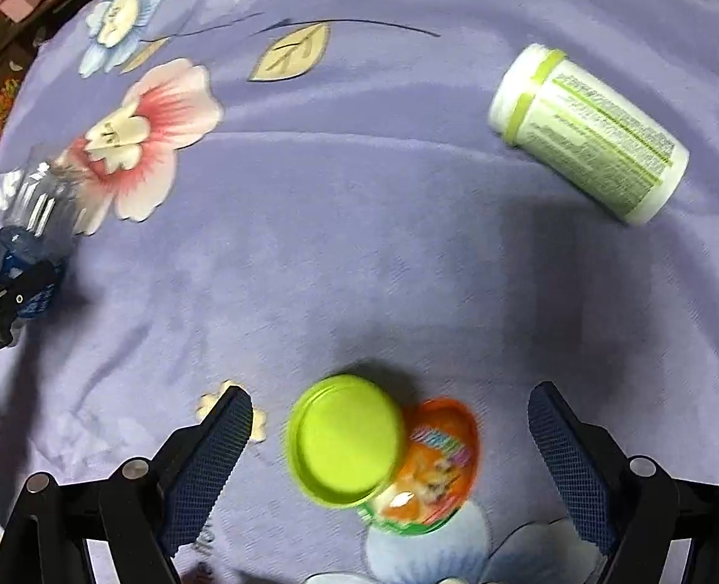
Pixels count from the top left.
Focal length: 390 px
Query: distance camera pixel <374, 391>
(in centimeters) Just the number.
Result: 15.1
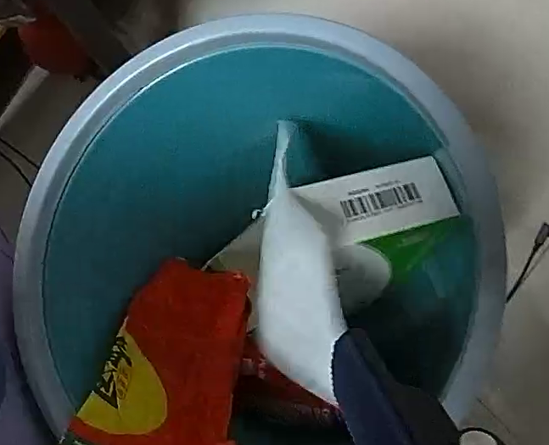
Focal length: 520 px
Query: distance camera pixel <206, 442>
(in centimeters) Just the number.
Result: 23.8
